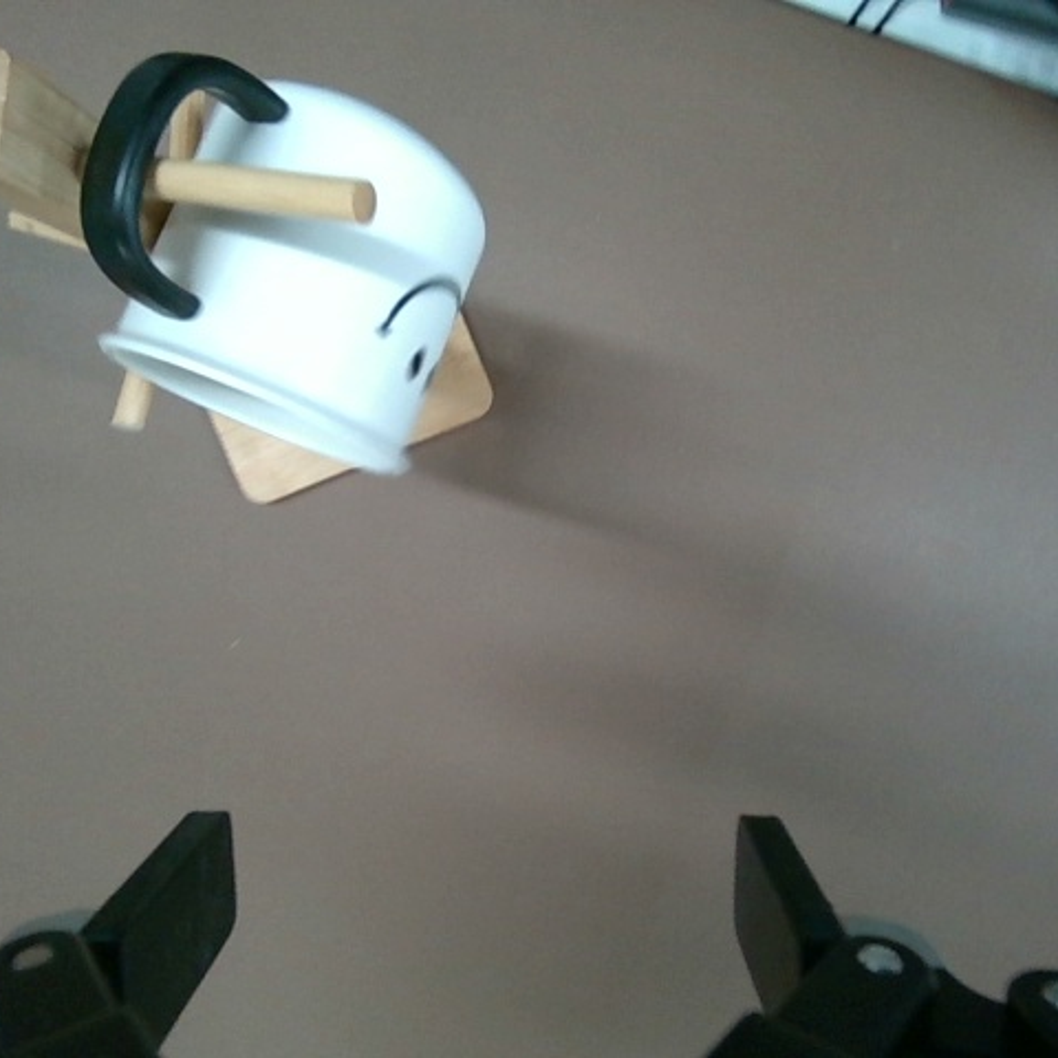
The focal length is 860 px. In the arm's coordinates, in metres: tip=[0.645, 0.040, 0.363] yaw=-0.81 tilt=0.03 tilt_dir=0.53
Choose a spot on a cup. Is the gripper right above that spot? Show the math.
Cup: at (305, 281)
Spot straight below the gripper: (519, 601)
Offset right in the picture ≈ -0.046 m
Offset up in the picture ≈ 0.125 m
Picture right, in the arm's axes = (cos(yaw), sin(yaw)) = (cos(-0.81), sin(-0.81)) = (0.689, -0.724)
Picture up, in the arm's axes = (-sin(yaw), cos(yaw)) = (0.724, 0.689)
Move = offset right * picture right + offset up * picture up = -0.046 * (0.689, -0.724) + 0.125 * (0.724, 0.689) = (0.059, 0.119) m
New position = tip + move = (0.645, 0.040) + (0.059, 0.119) = (0.704, 0.159) m
Length of the move = sqrt(0.059^2 + 0.119^2) = 0.133 m
Lined up (within 0.02 m)? 0.133 >= 0.02, so no
